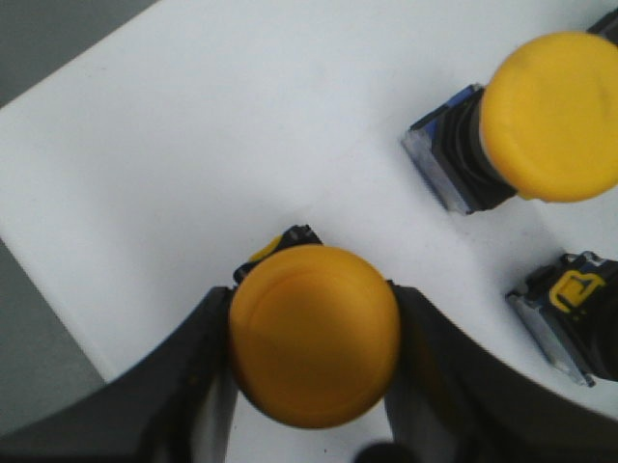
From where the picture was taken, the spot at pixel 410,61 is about 0.180 metres away.
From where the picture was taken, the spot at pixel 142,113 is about 0.175 metres away.
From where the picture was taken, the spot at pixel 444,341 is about 0.091 metres away.
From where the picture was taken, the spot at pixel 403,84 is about 0.179 metres away.
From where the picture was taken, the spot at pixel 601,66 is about 0.105 metres away.
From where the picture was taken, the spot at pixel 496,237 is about 0.180 metres away.
